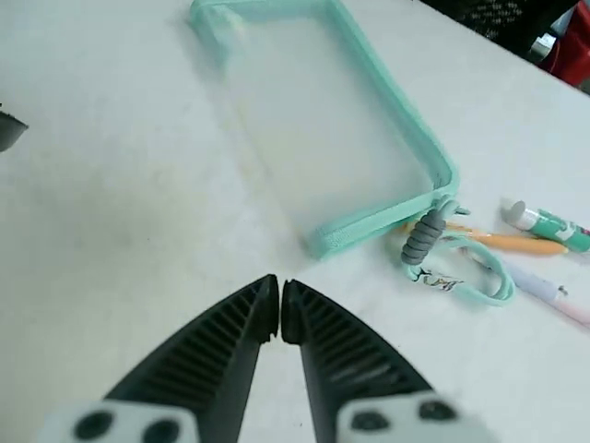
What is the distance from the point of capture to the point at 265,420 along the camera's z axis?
0.774ft

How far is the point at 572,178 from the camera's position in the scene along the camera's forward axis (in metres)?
0.363

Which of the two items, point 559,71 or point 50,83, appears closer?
point 50,83

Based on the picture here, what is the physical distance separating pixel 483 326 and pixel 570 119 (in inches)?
9.18

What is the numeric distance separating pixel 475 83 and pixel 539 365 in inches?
9.55

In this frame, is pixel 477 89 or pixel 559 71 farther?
pixel 559 71

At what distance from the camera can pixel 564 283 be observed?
32.0 cm

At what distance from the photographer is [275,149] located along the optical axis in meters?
0.304

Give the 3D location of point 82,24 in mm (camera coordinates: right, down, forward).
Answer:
(-163, -145, 305)

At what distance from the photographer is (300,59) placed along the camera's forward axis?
0.341 metres

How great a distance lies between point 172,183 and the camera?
0.276 metres

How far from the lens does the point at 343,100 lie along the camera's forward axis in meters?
0.336

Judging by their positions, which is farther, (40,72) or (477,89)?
(477,89)

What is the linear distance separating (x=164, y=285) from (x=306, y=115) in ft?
0.538

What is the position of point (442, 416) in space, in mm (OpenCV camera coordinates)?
(24, 34, 73)

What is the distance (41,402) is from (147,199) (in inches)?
4.94

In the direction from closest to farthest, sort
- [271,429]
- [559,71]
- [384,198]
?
[271,429], [384,198], [559,71]

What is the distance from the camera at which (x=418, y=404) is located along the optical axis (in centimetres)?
7.6

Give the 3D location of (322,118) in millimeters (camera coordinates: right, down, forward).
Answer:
(13, -80, 324)

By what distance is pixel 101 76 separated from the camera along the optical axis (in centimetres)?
29.4

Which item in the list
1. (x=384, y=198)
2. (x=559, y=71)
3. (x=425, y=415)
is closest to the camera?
(x=425, y=415)

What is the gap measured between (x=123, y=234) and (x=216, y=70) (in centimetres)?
14.5

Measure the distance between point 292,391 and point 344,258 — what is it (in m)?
0.091
